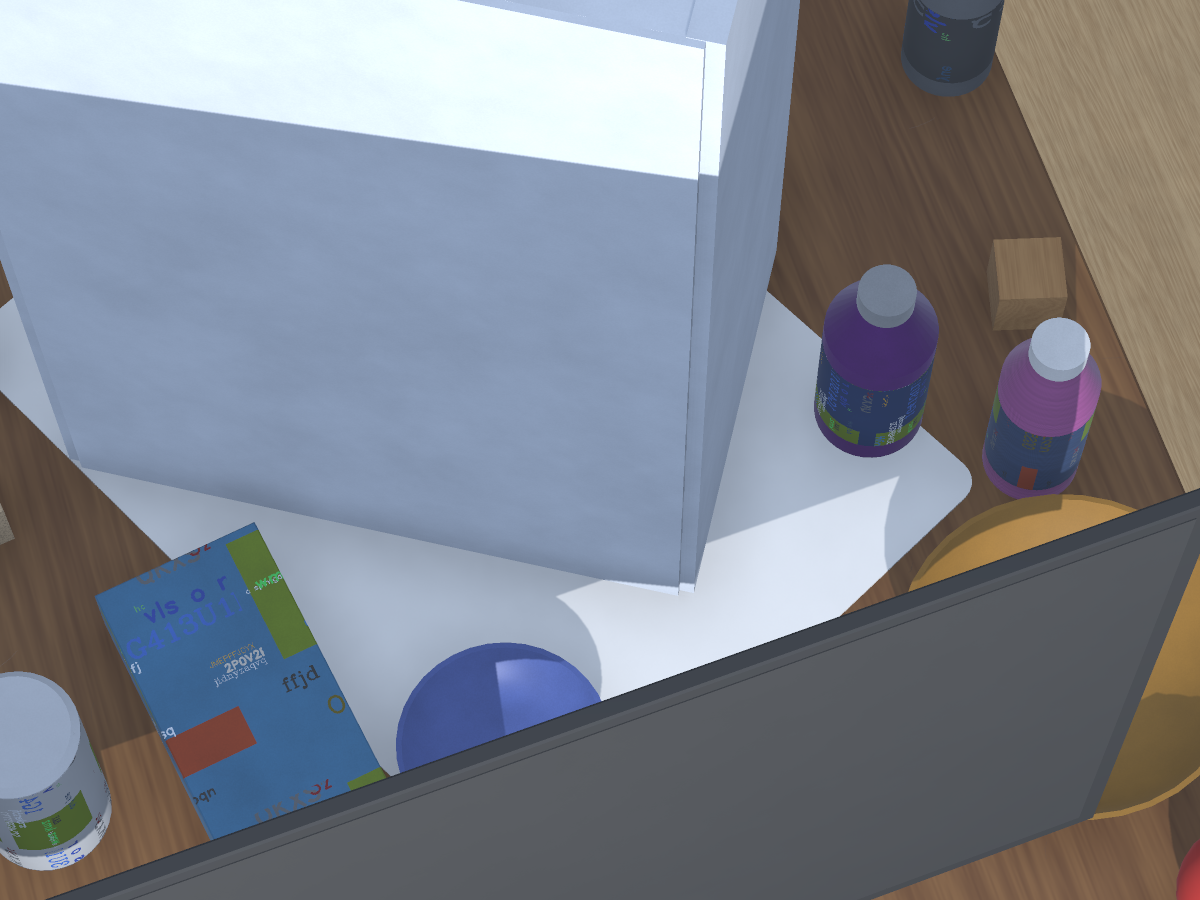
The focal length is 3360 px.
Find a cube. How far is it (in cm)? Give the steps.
Location: (1026, 282)
Edge pixels: (988, 285), (1065, 280)
Span in pixels = √((1065 − 988)² + (285 − 280)²) = 77 px
Physical span ≈ 4.2 cm
Depth = focal length × physical span / span in pixels = 3360 × 4.2 / 77 = 183.3 cm
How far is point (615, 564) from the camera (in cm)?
177.7
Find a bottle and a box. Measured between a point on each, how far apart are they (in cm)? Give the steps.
Bottle: pixel (875, 363), depth ≈ 173.8 cm
Box: pixel (237, 684), depth ≈ 173.3 cm
Offset across the image ≈ 36.9 cm
Depth offset = 173.8 − 173.3 = 0.5 cm
Total distance = √(offset across the image² + depth offset²) = √(36.9² + 0.5²) = 36.9 cm
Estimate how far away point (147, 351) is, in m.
1.671
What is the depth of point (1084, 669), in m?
1.395
